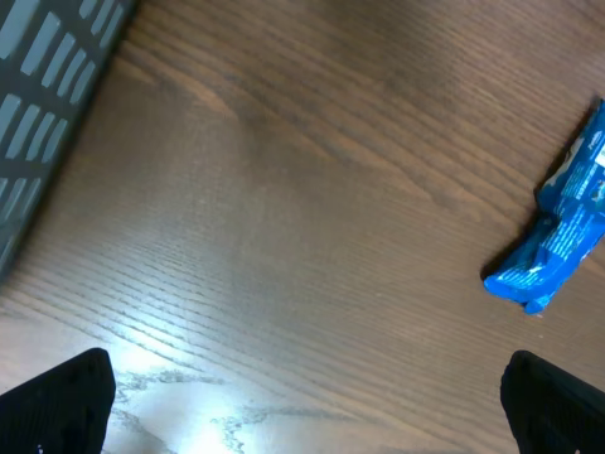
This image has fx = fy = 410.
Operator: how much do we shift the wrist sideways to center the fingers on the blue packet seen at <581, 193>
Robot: 8.0 in right
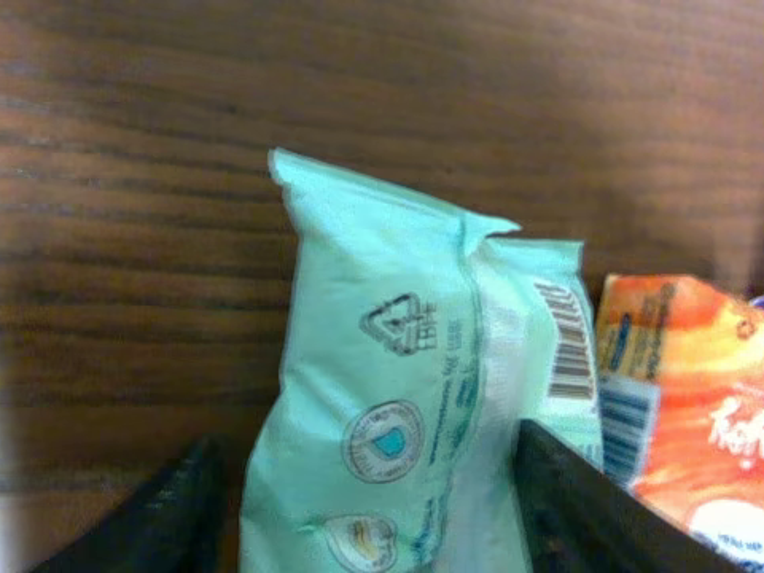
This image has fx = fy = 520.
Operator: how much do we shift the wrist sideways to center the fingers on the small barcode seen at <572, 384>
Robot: 1.7 in right
